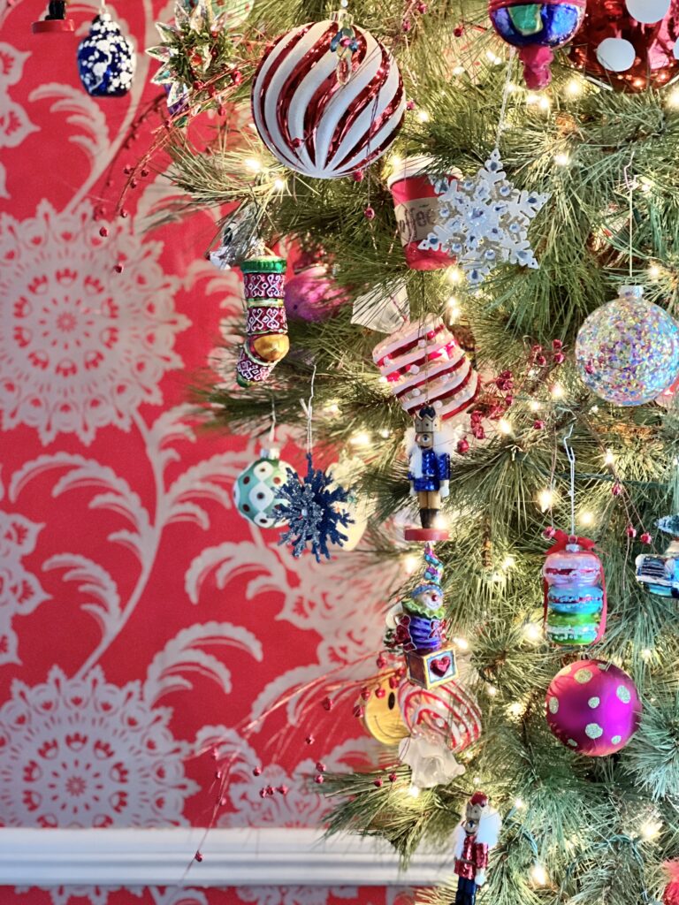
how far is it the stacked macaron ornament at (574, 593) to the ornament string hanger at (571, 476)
Around 0.4 ft, point to point.
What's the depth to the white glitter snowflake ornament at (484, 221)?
It's about 4.1 ft away.
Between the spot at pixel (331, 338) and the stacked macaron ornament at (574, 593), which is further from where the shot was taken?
The spot at pixel (331, 338), it's more distant.
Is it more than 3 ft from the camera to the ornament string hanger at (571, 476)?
yep
